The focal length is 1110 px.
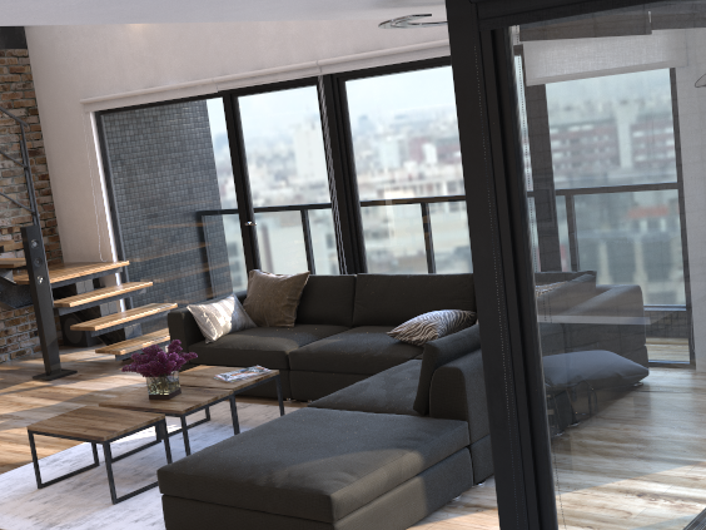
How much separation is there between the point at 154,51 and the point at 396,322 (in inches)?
129

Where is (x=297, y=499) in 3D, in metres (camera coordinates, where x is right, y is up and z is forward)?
(-0.22, -0.92, 4.31)

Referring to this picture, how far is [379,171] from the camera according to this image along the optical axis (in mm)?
7892

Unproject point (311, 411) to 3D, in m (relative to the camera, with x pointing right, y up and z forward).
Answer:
(-0.20, -0.71, 5.38)

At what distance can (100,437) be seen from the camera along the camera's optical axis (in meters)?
5.42

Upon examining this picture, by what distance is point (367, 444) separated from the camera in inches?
185

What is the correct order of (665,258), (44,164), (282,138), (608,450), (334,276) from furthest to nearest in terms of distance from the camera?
(44,164) → (282,138) → (334,276) → (608,450) → (665,258)

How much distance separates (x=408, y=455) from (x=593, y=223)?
193 cm

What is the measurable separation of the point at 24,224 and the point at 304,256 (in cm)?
223

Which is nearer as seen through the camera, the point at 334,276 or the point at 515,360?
the point at 515,360

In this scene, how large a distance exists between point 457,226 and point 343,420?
2.75m

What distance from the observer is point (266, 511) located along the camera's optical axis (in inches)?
176

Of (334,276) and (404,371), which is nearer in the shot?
(404,371)

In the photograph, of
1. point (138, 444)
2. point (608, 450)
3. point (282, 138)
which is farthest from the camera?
point (282, 138)

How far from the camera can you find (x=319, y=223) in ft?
27.3

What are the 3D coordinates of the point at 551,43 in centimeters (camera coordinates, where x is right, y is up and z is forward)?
(52, 58, 296)

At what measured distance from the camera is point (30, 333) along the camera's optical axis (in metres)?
9.87

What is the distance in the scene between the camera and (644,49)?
2.81m

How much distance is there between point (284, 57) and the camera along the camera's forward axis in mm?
8128

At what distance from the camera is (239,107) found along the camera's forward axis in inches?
339

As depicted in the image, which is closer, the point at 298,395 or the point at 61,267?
the point at 298,395

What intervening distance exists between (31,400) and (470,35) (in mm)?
5867

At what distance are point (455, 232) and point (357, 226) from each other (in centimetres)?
82
